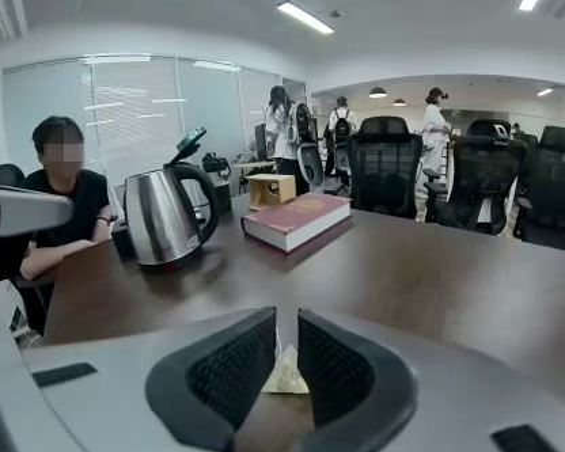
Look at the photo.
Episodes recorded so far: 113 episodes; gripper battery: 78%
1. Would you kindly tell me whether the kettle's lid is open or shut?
The kettle's lid is open.
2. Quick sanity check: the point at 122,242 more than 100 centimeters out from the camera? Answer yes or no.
No.
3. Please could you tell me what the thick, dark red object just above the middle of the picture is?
It is a thick hardcover book.
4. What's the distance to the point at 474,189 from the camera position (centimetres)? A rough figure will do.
97 centimeters.
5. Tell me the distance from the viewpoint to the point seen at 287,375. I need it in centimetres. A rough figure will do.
19 centimeters.
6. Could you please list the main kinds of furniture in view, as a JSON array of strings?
["table", "office chairs"]
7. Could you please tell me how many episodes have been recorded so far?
So far, 113 episodes have been recorded.
